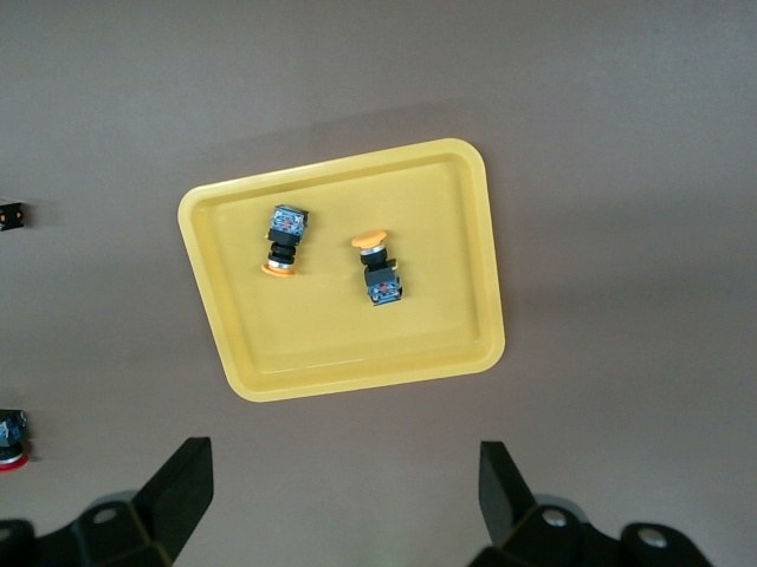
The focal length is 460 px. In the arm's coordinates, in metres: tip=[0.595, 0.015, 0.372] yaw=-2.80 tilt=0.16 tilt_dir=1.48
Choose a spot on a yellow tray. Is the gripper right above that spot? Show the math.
Yellow tray: pixel (305, 333)
Spot straight below the gripper: (391, 252)
Gap right in the picture ≈ -0.105 m
Gap up in the picture ≈ -0.103 m
Picture right, in the arm's axes = (cos(yaw), sin(yaw)) = (cos(-2.80), sin(-2.80)) = (-0.942, -0.335)
Picture up, in the arm's axes = (-sin(yaw), cos(yaw)) = (0.335, -0.942)
Move = gap right × picture right + gap up × picture up = -0.105 × (-0.942, -0.335) + (-0.103) × (0.335, -0.942) = (0.064, 0.132) m
New position = tip + move = (0.595, 0.015) + (0.064, 0.132) = (0.659, 0.147) m
Length of the move = √(0.064² + 0.132²) = 0.147 m
Lined up (within 0.02 m)? 0.147 ≥ 0.02, so no
